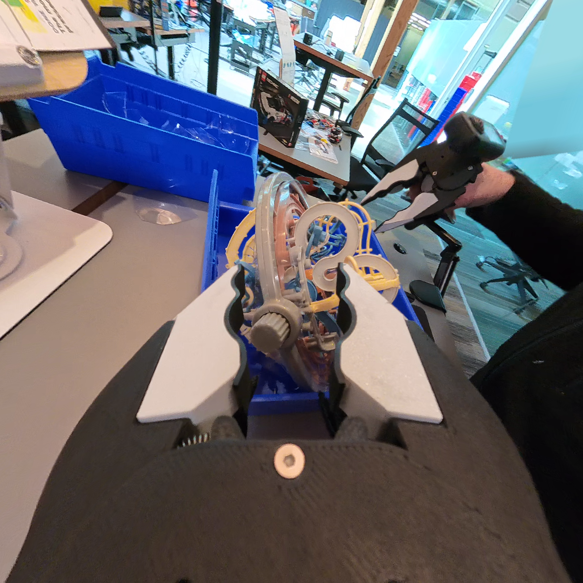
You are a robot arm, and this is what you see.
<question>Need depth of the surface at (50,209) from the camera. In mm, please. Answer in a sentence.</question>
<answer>The surface at (50,209) sits about 314 millimetres away.</answer>
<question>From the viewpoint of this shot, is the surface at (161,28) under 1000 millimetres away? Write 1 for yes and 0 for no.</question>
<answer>0</answer>
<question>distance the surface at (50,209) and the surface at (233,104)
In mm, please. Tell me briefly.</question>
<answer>Roughly 365 millimetres in a straight line.</answer>
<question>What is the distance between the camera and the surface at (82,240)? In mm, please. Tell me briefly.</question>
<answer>Approximately 300 millimetres.</answer>
